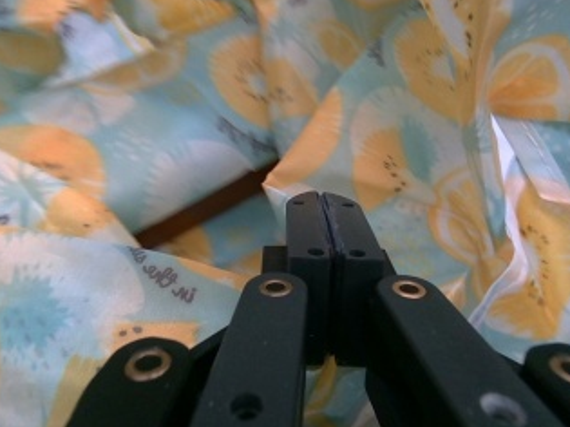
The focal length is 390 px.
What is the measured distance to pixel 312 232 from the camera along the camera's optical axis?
0.09 m

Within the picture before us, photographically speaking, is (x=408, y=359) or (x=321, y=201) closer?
(x=408, y=359)

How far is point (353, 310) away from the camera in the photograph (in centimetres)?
7.9

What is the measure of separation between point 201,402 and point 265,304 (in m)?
0.02

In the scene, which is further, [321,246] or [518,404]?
[321,246]

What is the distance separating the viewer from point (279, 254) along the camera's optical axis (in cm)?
9.4

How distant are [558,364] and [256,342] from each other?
4.3 centimetres

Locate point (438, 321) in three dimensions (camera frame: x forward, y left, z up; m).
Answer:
(0.061, -0.024, -0.017)

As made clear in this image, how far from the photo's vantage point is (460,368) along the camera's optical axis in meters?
0.05

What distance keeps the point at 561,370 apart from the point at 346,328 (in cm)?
3.6

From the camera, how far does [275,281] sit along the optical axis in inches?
2.87

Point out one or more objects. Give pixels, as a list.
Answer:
- cloth [174,165]

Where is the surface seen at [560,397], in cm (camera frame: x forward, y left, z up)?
(5.1, -3.6, -2.4)

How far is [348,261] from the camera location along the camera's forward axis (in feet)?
0.25

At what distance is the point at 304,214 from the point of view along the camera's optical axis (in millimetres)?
97

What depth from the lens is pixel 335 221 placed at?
0.305ft

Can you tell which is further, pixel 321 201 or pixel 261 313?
pixel 321 201

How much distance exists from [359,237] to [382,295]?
0.02 meters
